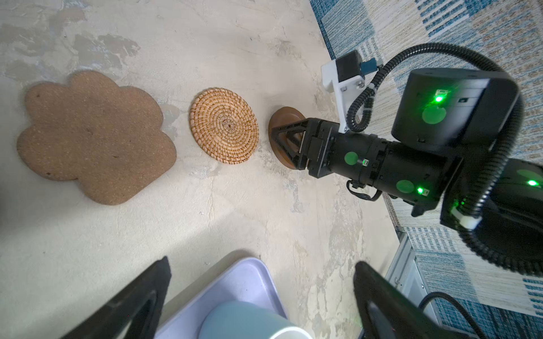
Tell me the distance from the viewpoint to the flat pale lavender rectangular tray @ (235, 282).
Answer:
Maybe 23.3 cm.
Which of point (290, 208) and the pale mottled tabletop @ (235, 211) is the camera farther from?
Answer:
That would be point (290, 208).
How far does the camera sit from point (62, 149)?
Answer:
It's roughly 16.7 cm from the lens.
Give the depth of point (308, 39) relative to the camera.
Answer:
Estimated at 47.0 cm.
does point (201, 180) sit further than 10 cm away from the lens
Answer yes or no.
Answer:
Yes.
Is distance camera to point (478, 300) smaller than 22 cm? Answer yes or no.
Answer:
No.
